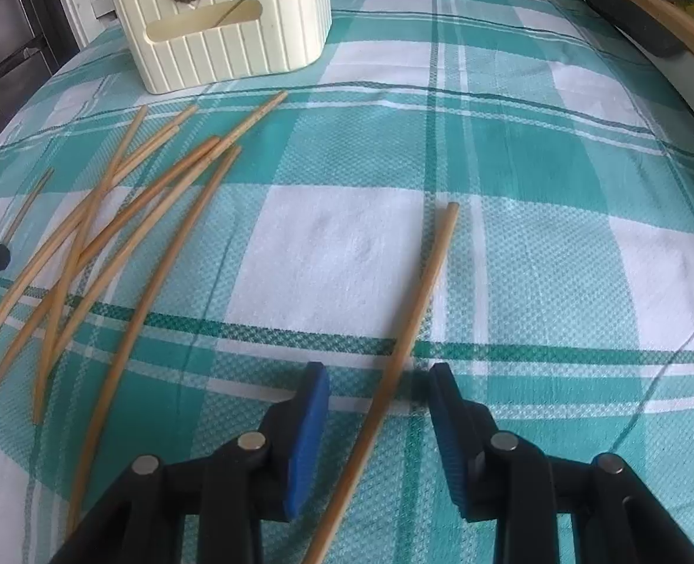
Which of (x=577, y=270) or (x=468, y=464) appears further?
(x=577, y=270)

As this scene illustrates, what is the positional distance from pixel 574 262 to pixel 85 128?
0.39m

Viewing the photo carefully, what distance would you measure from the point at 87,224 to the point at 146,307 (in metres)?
0.07

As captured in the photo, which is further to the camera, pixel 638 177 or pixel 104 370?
pixel 638 177

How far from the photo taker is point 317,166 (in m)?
0.18

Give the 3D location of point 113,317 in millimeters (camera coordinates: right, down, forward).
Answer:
(-113, 17, 148)

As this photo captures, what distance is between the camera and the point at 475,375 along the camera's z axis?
12.4 centimetres

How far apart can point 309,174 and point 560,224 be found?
130mm

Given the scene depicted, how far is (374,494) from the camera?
0.11 m

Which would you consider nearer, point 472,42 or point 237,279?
point 237,279

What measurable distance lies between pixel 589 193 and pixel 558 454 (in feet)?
0.45

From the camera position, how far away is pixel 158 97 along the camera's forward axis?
0.818 feet

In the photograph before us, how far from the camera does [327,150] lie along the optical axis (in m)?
0.19

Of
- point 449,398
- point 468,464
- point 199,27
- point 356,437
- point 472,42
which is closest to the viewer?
point 468,464

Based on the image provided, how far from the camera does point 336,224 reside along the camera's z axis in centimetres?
16.3

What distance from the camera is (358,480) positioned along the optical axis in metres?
0.11

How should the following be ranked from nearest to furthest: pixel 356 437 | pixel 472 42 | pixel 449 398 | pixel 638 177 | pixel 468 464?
pixel 468 464 < pixel 449 398 < pixel 356 437 < pixel 638 177 < pixel 472 42

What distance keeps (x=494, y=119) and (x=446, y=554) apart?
0.23 metres

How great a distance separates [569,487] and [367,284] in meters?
0.11

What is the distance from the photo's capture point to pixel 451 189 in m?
0.17

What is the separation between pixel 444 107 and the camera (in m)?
0.20

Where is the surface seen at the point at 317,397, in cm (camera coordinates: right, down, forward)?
(-0.9, 3.3, 9.9)

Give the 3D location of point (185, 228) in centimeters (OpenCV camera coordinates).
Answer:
(-8.1, -2.6, 16.7)
